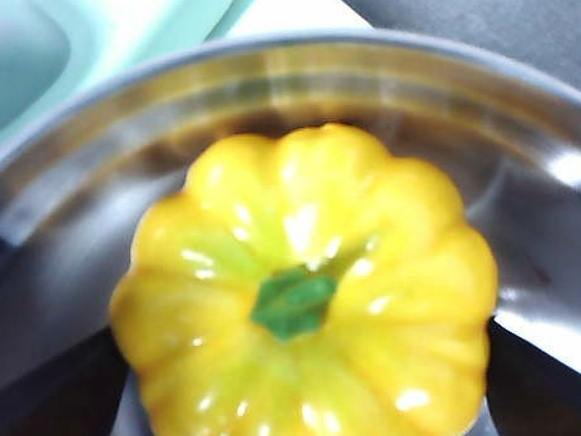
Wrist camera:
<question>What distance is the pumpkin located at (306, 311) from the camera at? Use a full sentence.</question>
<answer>The pumpkin located at (306, 311) has a depth from the camera of 4.2 inches.</answer>
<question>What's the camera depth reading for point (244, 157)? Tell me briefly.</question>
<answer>Point (244, 157) has a depth from the camera of 4.5 inches.</answer>
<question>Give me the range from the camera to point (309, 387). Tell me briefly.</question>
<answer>In camera coordinates, point (309, 387) has a depth of 4.0 inches.</answer>
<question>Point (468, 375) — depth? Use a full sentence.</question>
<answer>The distance from the camera to point (468, 375) comes out to 4.0 inches.</answer>
